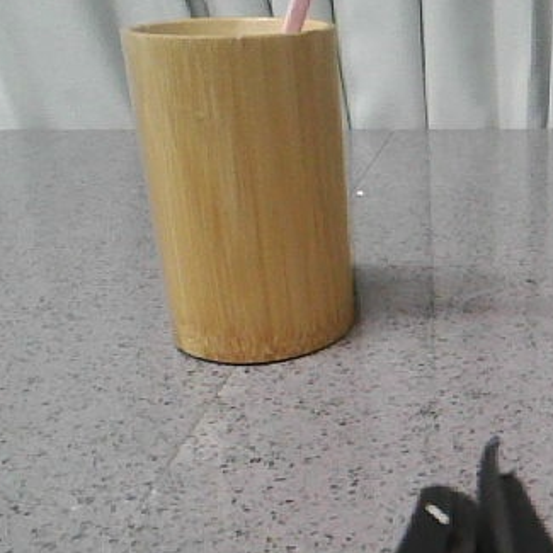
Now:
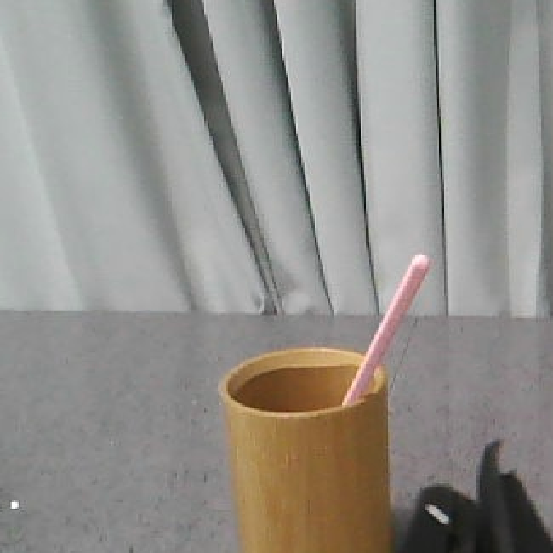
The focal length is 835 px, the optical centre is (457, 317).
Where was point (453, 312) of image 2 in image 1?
[434, 124]
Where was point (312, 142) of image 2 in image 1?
out of view
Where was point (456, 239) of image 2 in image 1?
[437, 35]
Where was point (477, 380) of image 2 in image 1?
[459, 173]
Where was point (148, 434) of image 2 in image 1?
[78, 214]
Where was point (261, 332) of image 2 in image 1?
hidden
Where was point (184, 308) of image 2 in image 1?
[133, 126]
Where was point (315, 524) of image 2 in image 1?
[247, 203]
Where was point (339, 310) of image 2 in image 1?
hidden
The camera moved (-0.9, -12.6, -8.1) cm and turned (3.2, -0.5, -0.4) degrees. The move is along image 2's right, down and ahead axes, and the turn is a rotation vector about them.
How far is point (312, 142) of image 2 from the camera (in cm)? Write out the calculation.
Match in image 1: out of view, so can't triangulate
Depth: about 79.9 cm
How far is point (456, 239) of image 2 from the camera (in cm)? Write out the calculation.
Match in image 1: (437, 35)
Lens distortion: small
Without the rotation = (437, 35) rotated by (-3.2, 0.5, 0.4) degrees = (446, 86)
Disparity in y = 86 - 239 = -153 px
Pixels from centre = 86 - 317 = -231 px
Depth = (focal length * move down - pixels from centre * move ahead) / disparity = (835 * (-12.6) - (-231) * (-8.1)) / (-153) = (-10521 - 1871.1) / (-153) = -12392.1 / (-153) = 81.0 cm
